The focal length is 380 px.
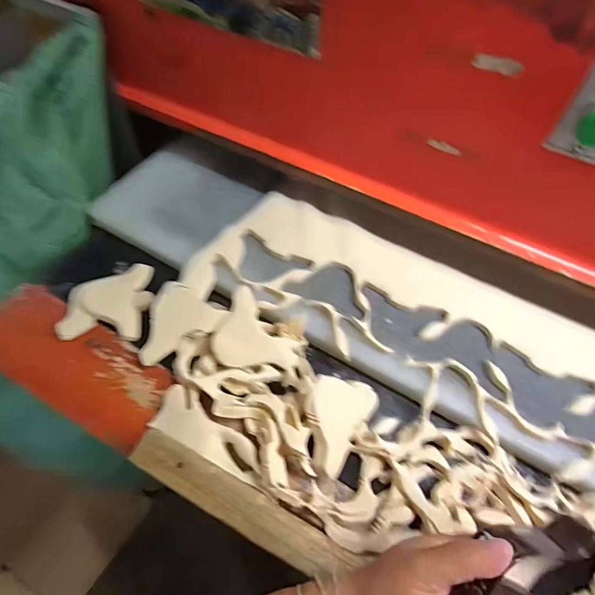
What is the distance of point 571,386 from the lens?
46.2 centimetres

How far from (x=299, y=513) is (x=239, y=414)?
0.123 meters

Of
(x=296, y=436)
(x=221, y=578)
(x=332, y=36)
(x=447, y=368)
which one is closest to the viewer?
(x=296, y=436)

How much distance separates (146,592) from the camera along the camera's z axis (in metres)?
1.048

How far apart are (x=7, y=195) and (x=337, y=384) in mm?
552

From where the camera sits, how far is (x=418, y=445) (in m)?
0.440

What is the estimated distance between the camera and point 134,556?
1083 mm

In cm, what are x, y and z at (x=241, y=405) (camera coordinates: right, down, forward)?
(-6.5, 12.6, 44.0)

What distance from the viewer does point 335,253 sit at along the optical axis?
57.4 cm

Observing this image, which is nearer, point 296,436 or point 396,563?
point 396,563

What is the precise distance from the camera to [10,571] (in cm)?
119.5

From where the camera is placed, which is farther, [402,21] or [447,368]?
[402,21]

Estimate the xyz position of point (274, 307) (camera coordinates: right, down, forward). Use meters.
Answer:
(-0.031, 0.014, 0.516)

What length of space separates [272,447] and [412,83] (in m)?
0.622

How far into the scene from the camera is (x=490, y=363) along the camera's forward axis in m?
0.487

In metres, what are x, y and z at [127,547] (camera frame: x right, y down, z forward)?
(-0.494, 0.725, 1.097)

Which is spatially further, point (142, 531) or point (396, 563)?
point (142, 531)

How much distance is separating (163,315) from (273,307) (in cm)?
14.6

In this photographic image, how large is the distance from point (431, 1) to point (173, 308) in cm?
60.6

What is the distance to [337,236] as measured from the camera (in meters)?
0.578

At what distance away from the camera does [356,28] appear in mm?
632

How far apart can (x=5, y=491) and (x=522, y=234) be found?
1674 mm

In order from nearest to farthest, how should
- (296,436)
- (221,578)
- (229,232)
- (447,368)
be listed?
1. (296,436)
2. (447,368)
3. (229,232)
4. (221,578)
